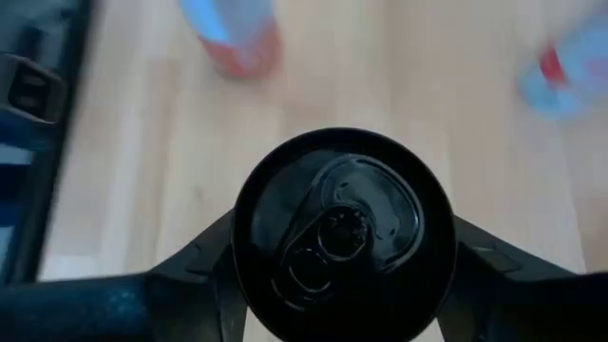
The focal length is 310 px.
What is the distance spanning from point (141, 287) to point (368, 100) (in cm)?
26.1

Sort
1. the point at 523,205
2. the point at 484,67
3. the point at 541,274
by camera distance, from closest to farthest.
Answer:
the point at 541,274 → the point at 523,205 → the point at 484,67

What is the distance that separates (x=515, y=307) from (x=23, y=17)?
1.256 ft

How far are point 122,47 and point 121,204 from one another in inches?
6.06

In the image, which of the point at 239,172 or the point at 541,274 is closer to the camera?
the point at 541,274

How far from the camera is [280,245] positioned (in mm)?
77

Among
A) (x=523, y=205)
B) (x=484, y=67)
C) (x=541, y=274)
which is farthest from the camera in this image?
(x=484, y=67)

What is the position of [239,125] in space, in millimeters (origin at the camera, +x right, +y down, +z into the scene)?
(-55, -39, 272)

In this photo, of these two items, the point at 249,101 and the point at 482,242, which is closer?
the point at 482,242

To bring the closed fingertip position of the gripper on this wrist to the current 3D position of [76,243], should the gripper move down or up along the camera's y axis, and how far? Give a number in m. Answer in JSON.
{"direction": "down", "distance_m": 0.041}

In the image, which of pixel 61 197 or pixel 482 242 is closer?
pixel 482 242

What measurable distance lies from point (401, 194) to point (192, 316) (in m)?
0.055

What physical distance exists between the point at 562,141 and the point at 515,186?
60 millimetres

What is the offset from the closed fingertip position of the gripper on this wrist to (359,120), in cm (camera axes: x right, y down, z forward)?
(3.8, -6.2, 16.0)

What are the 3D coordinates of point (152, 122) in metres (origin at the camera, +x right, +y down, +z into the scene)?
(-0.135, -0.044, 0.277)

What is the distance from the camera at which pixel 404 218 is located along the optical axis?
77 mm

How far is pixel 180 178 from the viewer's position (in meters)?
0.263

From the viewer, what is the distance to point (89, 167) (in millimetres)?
268

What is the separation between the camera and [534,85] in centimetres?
24.3

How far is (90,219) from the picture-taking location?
257mm

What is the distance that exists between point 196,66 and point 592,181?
35.3 cm

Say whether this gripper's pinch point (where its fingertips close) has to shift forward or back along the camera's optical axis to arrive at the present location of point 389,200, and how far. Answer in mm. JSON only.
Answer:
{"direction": "back", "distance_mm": 31}

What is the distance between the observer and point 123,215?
257mm

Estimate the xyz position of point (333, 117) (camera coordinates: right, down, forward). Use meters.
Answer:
(0.027, -0.047, 0.271)

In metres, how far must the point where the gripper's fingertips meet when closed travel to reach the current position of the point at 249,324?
0.166

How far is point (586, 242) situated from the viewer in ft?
0.780

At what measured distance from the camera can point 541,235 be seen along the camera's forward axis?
0.240m
